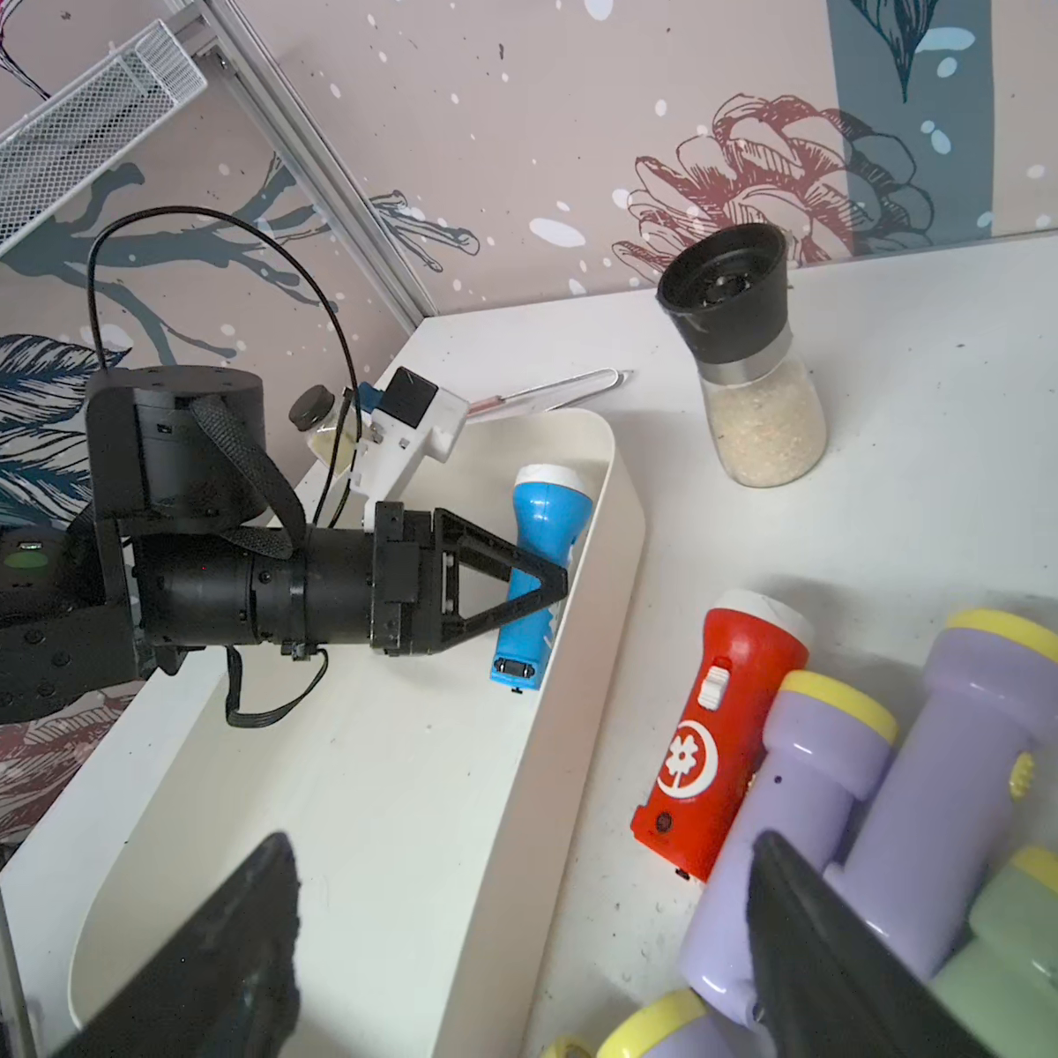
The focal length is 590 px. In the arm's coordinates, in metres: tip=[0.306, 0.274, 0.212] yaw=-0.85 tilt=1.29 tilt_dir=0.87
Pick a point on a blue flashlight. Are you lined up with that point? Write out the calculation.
Blue flashlight: pixel (547, 512)
Going straight down, the gripper lands at: (773, 1036)
Offset right in the image: about -0.046 m
Offset up in the image: about 0.205 m
Image right, in the arm's axes = (cos(yaw), sin(yaw)) = (cos(-0.85), sin(-0.85)) = (0.660, -0.751)
Image up, in the arm's axes = (-sin(yaw), cos(yaw)) = (0.751, 0.660)
Move = offset right * image right + offset up * image up = -0.046 * (0.660, -0.751) + 0.205 * (0.751, 0.660) = (0.124, 0.170) m
Goal = tip + move = (0.306, 0.274) + (0.124, 0.170) = (0.430, 0.444) m
Distance to move = sqrt(0.124^2 + 0.170^2) = 0.210 m
Lined up (within 0.02 m)? 0.210 >= 0.02, so no
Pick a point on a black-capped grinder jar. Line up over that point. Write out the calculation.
Black-capped grinder jar: pixel (753, 384)
Going straight down, the gripper lands at: (773, 1036)
Offset right in the image: about 0.075 m (measured in the arm's xy plane; from this camera angle, the point appears left of the landing spot)
Offset up in the image: about 0.242 m
Image right, in the arm's axes = (cos(yaw), sin(yaw)) = (cos(-0.85), sin(-0.85)) = (0.660, -0.751)
Image up, in the arm's axes = (-sin(yaw), cos(yaw)) = (0.751, 0.660)
Move = offset right * image right + offset up * image up = 0.075 * (0.660, -0.751) + 0.242 * (0.751, 0.660) = (0.231, 0.103) m
Goal = tip + move = (0.306, 0.274) + (0.231, 0.103) = (0.537, 0.377) m
Distance to move = sqrt(0.231^2 + 0.103^2) = 0.253 m
Lined up before the move (within 0.02 m)? 0.253 >= 0.02, so no
